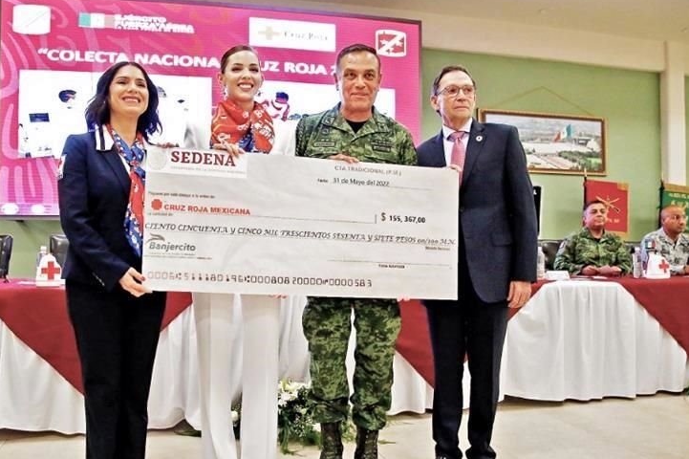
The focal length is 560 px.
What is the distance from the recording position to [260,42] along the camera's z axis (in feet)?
15.8

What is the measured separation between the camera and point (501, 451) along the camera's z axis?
2335 millimetres

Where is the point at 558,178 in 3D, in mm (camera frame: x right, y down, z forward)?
(2292, -545, 6192)

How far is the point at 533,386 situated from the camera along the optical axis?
10.1 ft

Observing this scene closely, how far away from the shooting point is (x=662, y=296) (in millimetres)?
3288

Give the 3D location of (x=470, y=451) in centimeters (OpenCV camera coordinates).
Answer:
(44, 78, 197)

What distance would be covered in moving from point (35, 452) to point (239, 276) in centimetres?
138

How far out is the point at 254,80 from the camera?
170cm

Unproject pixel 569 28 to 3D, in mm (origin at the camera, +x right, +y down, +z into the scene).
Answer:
(2425, -2181, 6308)

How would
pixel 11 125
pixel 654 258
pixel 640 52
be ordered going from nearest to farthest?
pixel 654 258
pixel 11 125
pixel 640 52

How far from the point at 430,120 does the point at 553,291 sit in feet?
10.1

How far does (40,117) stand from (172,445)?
322cm

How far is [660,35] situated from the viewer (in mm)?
6548

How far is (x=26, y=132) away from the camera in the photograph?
4340 mm

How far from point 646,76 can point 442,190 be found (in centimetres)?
600

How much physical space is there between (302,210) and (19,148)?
12.1ft

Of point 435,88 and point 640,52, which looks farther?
point 640,52

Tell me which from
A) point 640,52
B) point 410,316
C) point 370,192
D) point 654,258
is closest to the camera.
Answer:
point 370,192

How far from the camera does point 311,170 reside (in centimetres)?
171

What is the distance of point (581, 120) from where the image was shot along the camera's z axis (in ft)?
20.7

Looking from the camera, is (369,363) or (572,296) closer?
(369,363)

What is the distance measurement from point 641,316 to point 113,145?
2.99m
